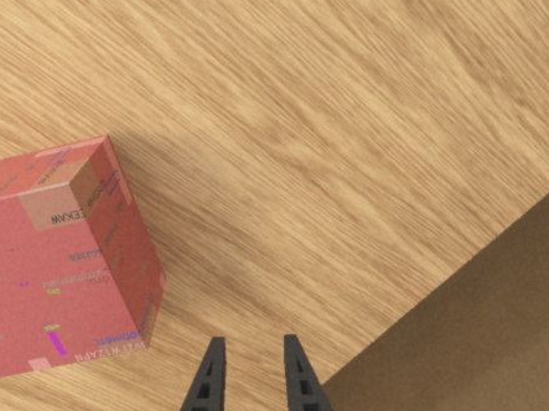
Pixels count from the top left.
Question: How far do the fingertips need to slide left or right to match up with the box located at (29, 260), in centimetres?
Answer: Left 10.6 cm

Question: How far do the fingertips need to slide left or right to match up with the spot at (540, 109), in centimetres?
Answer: Right 16.2 cm

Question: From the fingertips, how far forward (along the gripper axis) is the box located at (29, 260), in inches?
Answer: 3.6 in

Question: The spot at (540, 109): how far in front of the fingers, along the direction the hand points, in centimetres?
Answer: 15.9 cm

